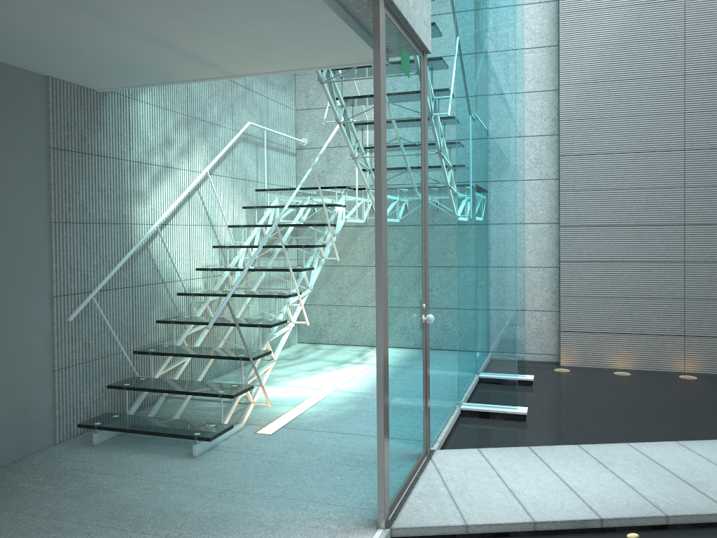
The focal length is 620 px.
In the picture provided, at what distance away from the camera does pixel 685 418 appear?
394cm

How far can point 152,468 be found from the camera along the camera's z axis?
3.02 metres

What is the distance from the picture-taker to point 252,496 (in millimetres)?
2692

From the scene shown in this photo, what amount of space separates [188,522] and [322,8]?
207 centimetres

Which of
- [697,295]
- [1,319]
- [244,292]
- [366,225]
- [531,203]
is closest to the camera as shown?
[1,319]

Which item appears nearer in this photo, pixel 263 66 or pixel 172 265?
pixel 263 66

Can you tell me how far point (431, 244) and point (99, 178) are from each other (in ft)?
6.63

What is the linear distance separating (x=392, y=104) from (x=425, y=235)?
0.81 metres

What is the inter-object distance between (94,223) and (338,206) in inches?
74.8

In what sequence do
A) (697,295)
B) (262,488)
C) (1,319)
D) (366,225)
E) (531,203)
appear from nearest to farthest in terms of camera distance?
1. (262,488)
2. (1,319)
3. (697,295)
4. (531,203)
5. (366,225)

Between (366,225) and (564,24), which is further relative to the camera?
(366,225)

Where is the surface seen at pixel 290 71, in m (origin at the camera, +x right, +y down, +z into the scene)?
(-0.36, -0.93, 3.28)

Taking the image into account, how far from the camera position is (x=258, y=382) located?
4.78m

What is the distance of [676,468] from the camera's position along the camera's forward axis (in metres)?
2.96

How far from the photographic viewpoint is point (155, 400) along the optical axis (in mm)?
4207

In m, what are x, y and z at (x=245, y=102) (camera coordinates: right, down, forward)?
(-0.99, -1.27, 5.43)

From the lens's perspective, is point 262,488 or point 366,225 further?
point 366,225

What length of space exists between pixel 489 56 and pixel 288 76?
111 inches

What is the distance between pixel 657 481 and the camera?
9.19 ft

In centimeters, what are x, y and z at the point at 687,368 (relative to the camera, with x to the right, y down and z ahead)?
(276, 101, 521)

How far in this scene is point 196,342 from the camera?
432 cm

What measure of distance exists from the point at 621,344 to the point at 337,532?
3825mm

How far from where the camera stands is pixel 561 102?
5.46 m
